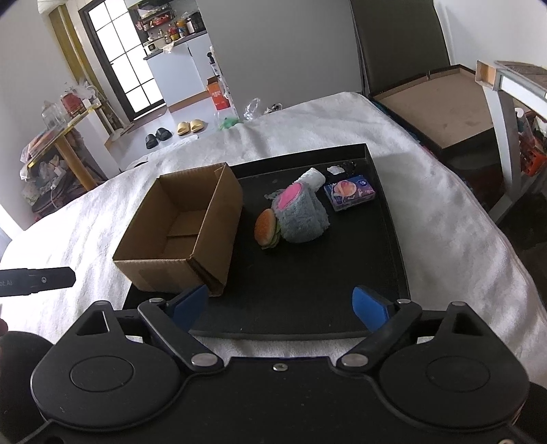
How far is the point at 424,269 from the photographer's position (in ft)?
0.954

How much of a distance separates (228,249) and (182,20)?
294.1 cm

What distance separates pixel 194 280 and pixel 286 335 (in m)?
0.131

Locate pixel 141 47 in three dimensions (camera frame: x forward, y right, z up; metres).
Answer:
(2.119, -1.665, 2.111)

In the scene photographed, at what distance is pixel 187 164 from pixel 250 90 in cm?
106.5

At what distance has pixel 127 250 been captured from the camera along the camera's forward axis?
34.0 centimetres

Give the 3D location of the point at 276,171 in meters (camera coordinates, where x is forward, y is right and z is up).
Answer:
(0.507, -0.010, 0.110)

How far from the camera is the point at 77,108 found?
0.823 meters

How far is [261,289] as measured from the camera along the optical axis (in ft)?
1.110

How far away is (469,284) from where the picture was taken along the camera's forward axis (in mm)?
257

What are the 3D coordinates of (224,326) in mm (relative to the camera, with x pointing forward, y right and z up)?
(313, -75, -134)

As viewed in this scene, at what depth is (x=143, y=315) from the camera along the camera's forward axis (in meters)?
0.076

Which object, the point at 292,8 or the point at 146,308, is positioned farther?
the point at 292,8

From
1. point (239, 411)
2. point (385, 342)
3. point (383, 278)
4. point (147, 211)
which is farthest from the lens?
point (147, 211)

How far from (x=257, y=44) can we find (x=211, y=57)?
17.85 inches

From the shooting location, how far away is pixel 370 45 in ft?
1.998

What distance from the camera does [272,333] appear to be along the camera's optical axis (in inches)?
11.61

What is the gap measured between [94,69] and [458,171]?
3652mm

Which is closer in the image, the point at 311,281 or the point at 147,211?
the point at 311,281

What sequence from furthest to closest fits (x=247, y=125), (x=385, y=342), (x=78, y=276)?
(x=247, y=125) → (x=78, y=276) → (x=385, y=342)

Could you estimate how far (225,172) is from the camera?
0.392 meters

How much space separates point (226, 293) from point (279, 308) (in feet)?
0.269

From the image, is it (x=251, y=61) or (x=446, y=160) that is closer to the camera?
(x=446, y=160)
